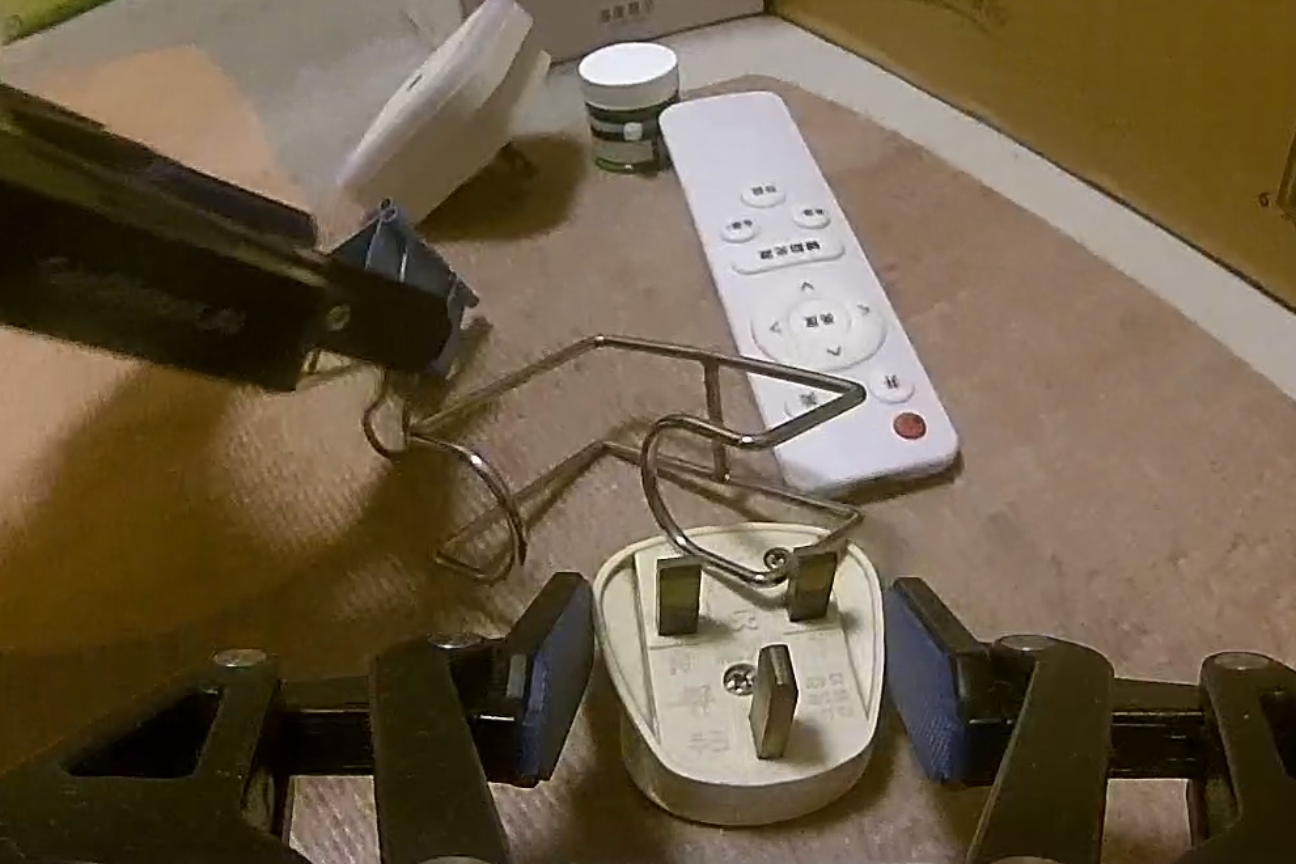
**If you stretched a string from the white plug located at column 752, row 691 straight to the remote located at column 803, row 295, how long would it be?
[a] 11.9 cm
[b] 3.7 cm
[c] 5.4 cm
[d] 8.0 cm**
a

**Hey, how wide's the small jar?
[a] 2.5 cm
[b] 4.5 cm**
a

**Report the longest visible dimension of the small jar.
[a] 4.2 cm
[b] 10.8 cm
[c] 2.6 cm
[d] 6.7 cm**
a

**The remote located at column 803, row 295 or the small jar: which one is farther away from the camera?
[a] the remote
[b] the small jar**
b

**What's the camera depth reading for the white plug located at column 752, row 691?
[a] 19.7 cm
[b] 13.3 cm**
b

